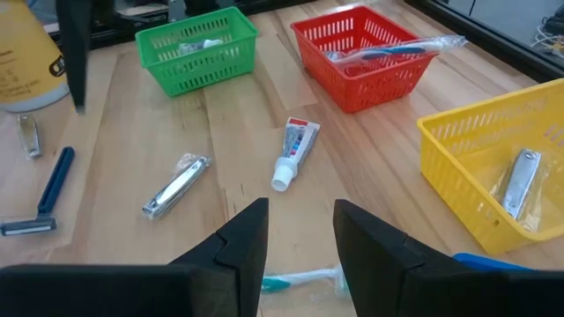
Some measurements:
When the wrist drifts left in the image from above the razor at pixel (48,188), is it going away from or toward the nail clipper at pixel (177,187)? away from
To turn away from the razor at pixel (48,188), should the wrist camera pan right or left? right
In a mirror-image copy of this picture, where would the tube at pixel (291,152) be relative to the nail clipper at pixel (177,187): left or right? left
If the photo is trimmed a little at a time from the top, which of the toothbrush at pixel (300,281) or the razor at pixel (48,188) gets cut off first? the razor
